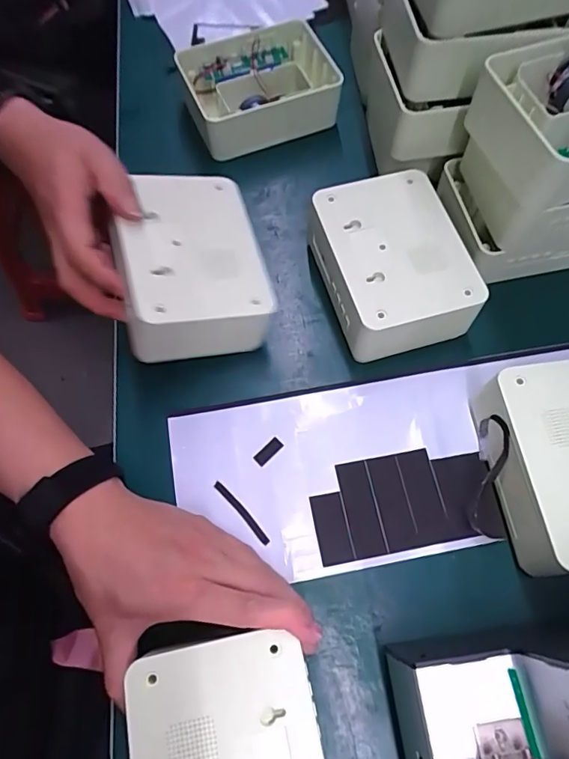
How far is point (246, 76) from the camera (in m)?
0.477
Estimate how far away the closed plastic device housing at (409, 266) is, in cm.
41.5
